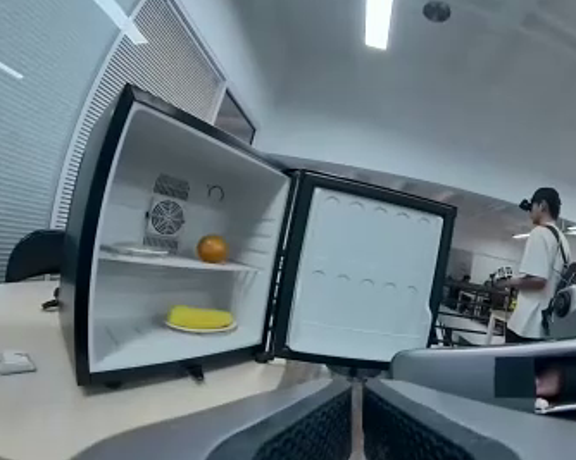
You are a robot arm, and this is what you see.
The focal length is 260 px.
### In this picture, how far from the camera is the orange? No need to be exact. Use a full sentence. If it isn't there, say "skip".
The orange lies at roughly 23 inches from the camera.

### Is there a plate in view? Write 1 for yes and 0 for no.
1

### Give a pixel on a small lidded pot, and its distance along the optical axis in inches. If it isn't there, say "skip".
skip

